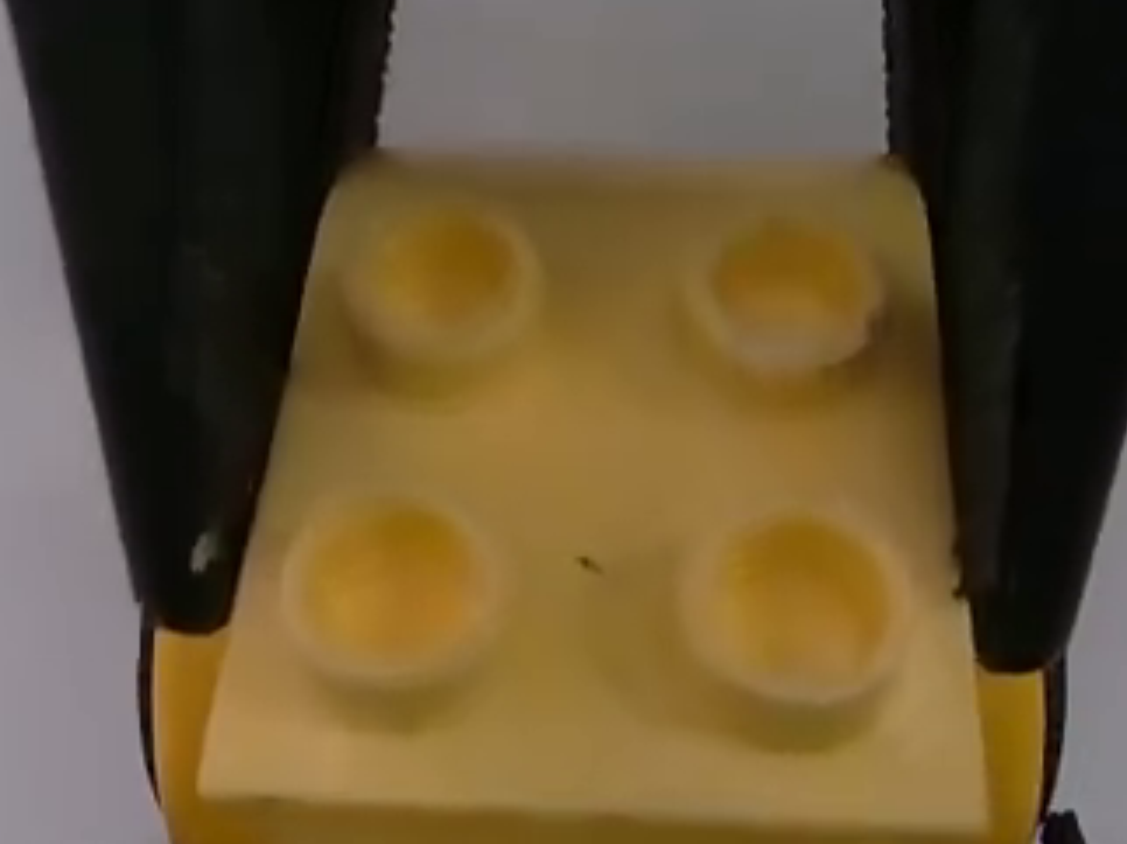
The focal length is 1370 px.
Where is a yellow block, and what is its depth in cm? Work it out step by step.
Pixel: (596, 660)
Edge pixels: (250, 553), (950, 553)
Span in pixels = 950 - 250 = 700 px
Physical span ≈ 3.3 cm
Depth = focal length × physical span / span in pixels = 1370 × 3.3 / 700 = 6.5 cm
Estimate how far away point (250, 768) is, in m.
0.062
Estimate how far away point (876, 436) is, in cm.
6.7
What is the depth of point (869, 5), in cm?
16.3
